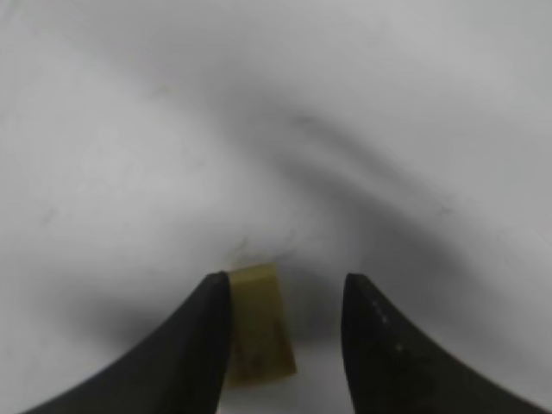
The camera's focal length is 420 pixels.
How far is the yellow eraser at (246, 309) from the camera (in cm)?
12.3
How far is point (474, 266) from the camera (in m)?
0.140
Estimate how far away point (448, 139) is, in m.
0.136
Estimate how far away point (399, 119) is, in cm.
13.4
